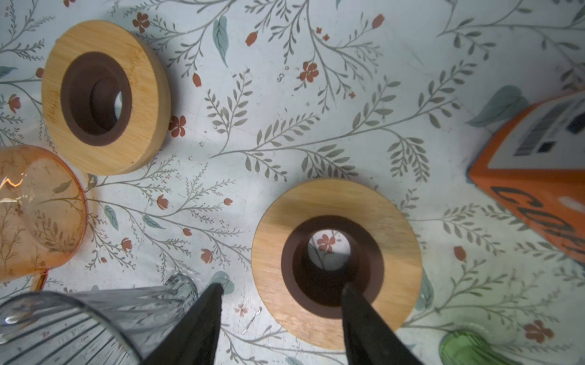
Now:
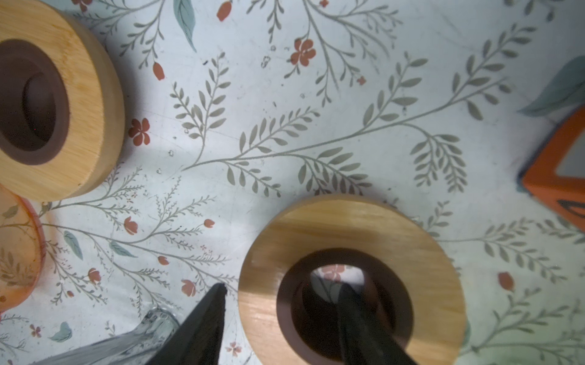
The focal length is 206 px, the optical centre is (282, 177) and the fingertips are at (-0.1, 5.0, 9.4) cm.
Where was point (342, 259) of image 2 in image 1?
[333, 224]
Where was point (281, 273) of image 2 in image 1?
[286, 234]
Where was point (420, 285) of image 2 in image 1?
[390, 245]
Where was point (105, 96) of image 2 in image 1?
[160, 96]
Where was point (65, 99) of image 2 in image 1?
[129, 97]
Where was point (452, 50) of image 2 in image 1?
[418, 76]
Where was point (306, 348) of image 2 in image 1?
[303, 296]
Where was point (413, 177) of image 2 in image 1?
[389, 169]
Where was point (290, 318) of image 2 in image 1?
[292, 272]
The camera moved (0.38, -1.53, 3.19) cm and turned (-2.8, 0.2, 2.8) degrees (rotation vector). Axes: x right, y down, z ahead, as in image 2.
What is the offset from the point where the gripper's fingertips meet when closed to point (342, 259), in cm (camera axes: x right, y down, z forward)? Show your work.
Same point in image 1: (333, 224)
Lens distortion: small
With the camera's turn undone = (333, 224) rotated by (2.8, -0.2, -2.8) degrees = (334, 211)
Disparity in y = 211 - 259 = -48 px
Pixels from centre = 211 - 177 = 34 px
Depth = (focal length * move down - pixels from centre * move ahead) / disparity = (206 * (-1.53) - 34 * 3.19) / (-48) = (-315.18 - 108.46) / (-48) = -423.64 / (-48) = 8.8 cm
Right of the camera: about 2.6 cm
Down from the camera: about 3.3 cm
From the fingertips = (right, down, depth) - fingertips = (2.6, 3.3, 8.8) - (-0.1, 5.0, 9.4) = (2.7, -1.7, -0.6) cm
Would the fingertips close on that exact spot? no
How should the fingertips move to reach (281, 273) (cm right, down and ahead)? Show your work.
Same point in image 1: (286, 234)
Lens distortion: small
With the camera's turn undone = (286, 234) rotated by (2.8, -0.2, -2.8) degrees = (288, 223)
Disparity in y = 223 - 273 = -50 px
Pixels from centre = 223 - 177 = 46 px
Depth = (focal length * move down - pixels from centre * move ahead) / disparity = (206 * (-1.53) - 46 * 3.19) / (-50) = (-315.18 - 146.74) / (-50) = -461.92 / (-50) = 9.2 cm
Right of the camera: about 0.0 cm
Down from the camera: about 4.0 cm
From the fingertips = (right, down, depth) - fingertips = (0.0, 4.0, 9.2) - (-0.1, 5.0, 9.4) = (0.1, -1.0, -0.2) cm
Would the fingertips close on that exact spot? yes
